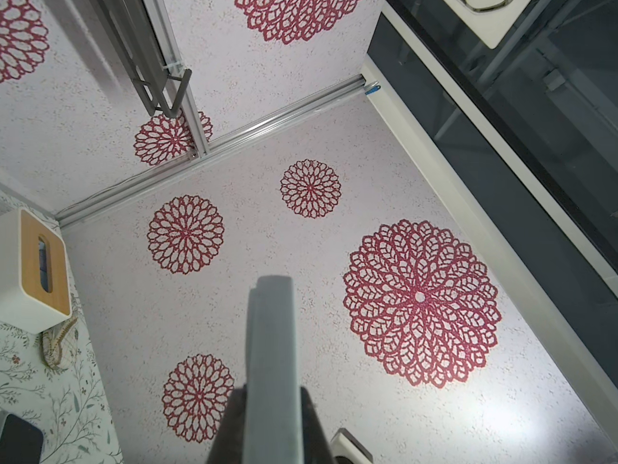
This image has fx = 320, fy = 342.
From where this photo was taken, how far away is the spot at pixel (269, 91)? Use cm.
About 82.9 cm

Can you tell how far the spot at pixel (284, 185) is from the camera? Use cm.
About 90.1 cm

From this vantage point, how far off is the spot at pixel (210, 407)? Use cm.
About 72.3 cm

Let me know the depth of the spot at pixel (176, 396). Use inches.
About 28.3 in

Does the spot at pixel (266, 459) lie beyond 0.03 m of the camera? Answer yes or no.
Yes

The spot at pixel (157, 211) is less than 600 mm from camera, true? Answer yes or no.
No

